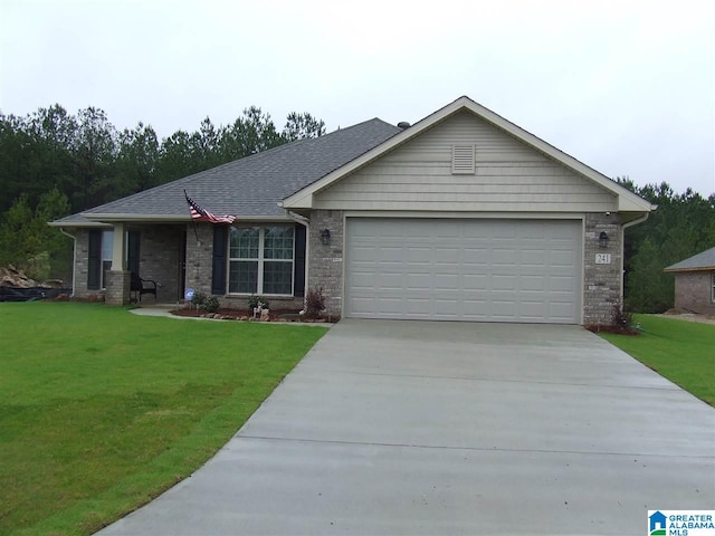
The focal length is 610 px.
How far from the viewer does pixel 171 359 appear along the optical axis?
904 cm

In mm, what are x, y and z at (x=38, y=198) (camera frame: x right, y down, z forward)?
(-24225, -5303, 46375)

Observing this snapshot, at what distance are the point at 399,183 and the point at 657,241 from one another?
39756mm

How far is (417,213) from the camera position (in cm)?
1368

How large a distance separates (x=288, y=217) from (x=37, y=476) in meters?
10.7

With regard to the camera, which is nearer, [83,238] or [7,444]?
[7,444]

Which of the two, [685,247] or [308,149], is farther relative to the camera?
[685,247]

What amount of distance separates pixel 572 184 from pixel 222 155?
127 ft

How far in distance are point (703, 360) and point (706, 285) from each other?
2350 cm

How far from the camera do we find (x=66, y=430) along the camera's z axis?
5.68m

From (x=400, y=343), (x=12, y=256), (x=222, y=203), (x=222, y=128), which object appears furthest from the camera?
(x=222, y=128)

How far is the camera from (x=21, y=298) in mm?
21578

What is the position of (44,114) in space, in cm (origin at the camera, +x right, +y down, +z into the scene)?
(-2770, -1358, 5397)

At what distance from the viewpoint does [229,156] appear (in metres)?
48.4

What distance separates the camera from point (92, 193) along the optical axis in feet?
160

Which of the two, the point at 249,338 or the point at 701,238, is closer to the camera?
the point at 249,338

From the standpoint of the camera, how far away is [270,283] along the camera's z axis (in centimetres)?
1549

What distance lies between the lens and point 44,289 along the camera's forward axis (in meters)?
22.1

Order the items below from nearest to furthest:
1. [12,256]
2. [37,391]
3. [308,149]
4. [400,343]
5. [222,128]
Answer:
[37,391] → [400,343] → [308,149] → [12,256] → [222,128]

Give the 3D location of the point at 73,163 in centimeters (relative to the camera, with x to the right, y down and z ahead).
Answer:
(-2341, -860, 5028)

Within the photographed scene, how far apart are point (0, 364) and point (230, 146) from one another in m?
42.7

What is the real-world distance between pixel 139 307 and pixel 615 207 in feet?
39.4

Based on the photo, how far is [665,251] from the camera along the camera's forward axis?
37938mm
